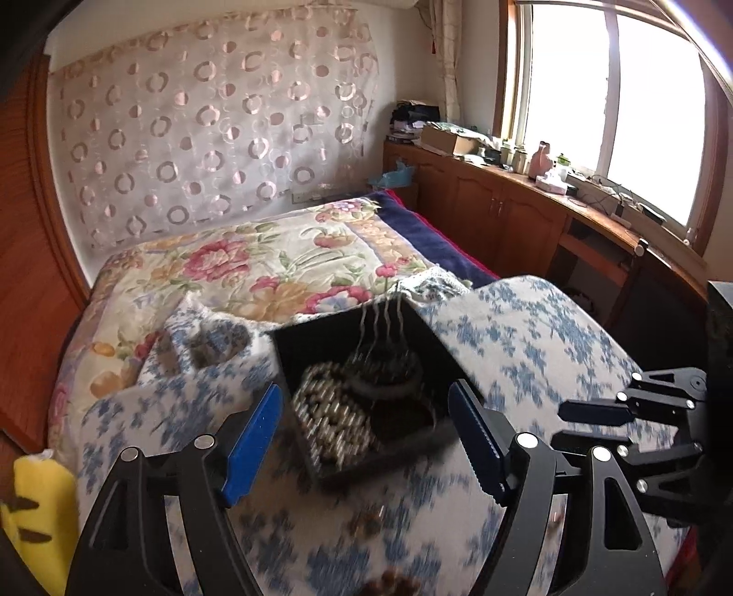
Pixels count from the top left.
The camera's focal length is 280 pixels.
The real-world distance between the surface at column 156, row 402 and the surface at column 555, row 196 is approximately 150 cm.
Of the surface at column 594, row 307 and the surface at column 156, row 402, the one with the larger depth is the surface at column 594, row 307.
Measured from the camera, the surface at column 295, row 547 is 14 cm away.
The distance separating the surface at column 365, row 383 and the surface at column 375, row 77 is roughly 219 cm.
distance from the surface at column 295, row 547 to the surface at column 392, row 223 is roughly 118 cm
In this image, the surface at column 555, row 196 is behind the surface at column 365, row 383 by roughly 79 cm.
The scene depth at the surface at column 392, row 223 is 118 cm.
The camera is separated from the surface at column 375, row 77 by 152 cm.
